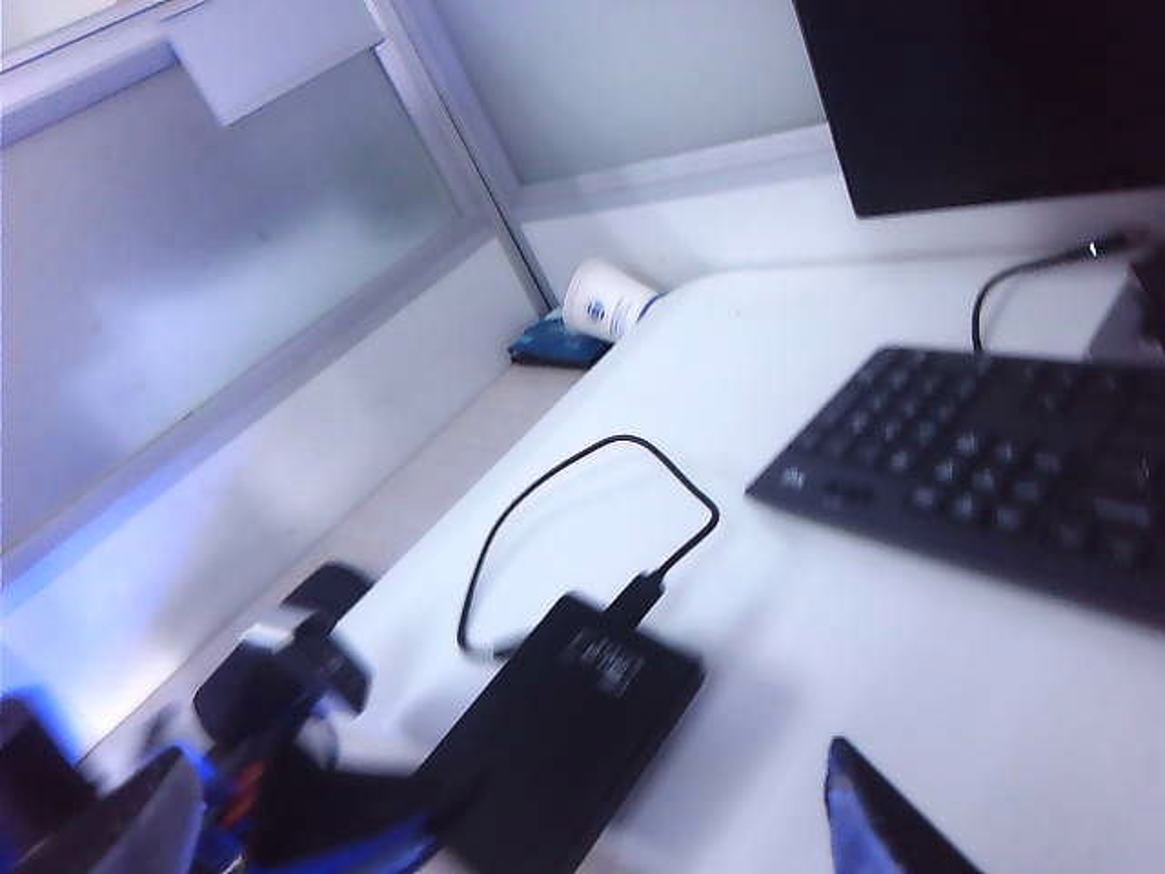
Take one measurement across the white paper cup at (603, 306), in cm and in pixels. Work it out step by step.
Actual size ~ 6.6 cm
Edges: (588, 334), (623, 273)
Size in pixels = sqrt((623 - 588)**2 + (334 - 273)**2) = 70 px
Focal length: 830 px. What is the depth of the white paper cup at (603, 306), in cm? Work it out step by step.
Depth = focal length * actual size / size in pixels = 830 * 6.6 / 70 = 78.3 cm
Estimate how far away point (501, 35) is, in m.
0.738
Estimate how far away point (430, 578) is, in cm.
54.2
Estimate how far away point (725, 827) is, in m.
0.321
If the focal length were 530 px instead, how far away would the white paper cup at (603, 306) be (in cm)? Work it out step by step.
Depth = focal length * actual size / size in pixels = 530 * 6.6 / 70 = 50.0 cm
